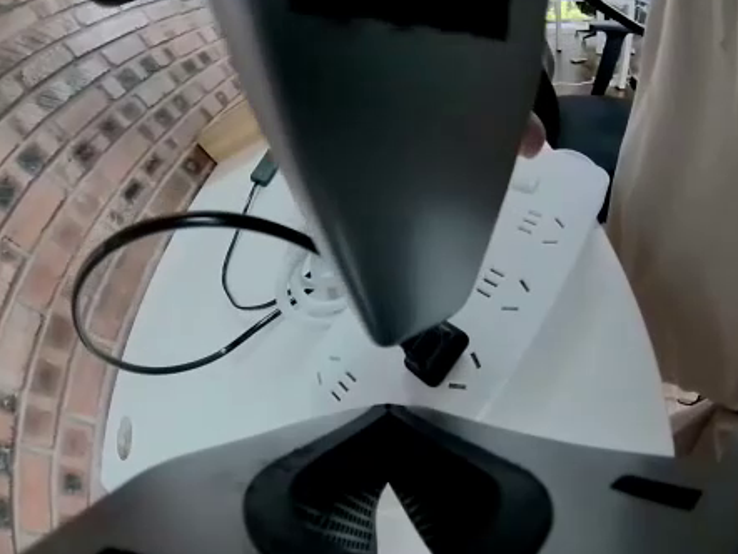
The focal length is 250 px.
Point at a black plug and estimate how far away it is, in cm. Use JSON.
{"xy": [436, 352], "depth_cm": 10.1}
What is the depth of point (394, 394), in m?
0.108
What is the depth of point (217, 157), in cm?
49.3
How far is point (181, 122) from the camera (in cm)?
41.0
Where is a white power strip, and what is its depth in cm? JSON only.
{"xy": [538, 244], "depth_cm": 11.5}
